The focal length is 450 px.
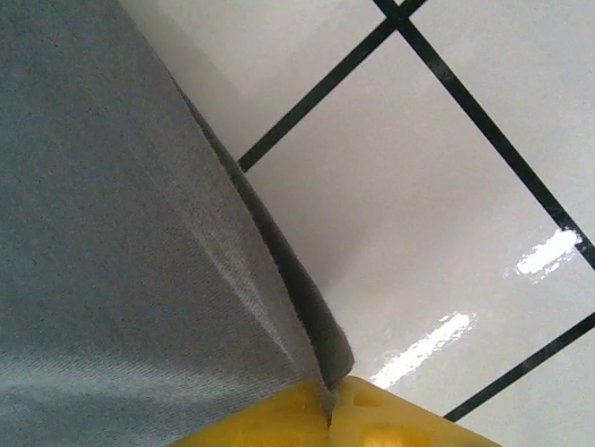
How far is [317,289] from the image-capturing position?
0.429ft

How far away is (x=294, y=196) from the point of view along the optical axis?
0.127 meters

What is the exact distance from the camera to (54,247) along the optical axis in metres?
0.126

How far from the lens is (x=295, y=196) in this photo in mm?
127

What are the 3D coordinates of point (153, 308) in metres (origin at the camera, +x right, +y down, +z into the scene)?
(-0.040, 0.024, 0.126)

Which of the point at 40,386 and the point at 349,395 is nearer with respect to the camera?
the point at 349,395

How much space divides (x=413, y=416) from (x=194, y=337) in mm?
72

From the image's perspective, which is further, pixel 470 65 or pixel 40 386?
pixel 40 386

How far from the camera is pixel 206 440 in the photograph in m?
0.067

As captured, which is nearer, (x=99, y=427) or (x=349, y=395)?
(x=349, y=395)

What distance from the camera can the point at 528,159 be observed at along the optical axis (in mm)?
116

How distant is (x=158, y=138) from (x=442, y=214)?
7.8cm

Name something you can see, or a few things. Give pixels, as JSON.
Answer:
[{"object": "hem", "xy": [297, 326]}]

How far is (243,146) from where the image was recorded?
0.126 metres

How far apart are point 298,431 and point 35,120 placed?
4.06 inches

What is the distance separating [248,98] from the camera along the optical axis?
0.403ft

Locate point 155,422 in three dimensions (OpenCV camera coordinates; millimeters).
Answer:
(-43, 60, 135)

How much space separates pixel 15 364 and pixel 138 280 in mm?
46
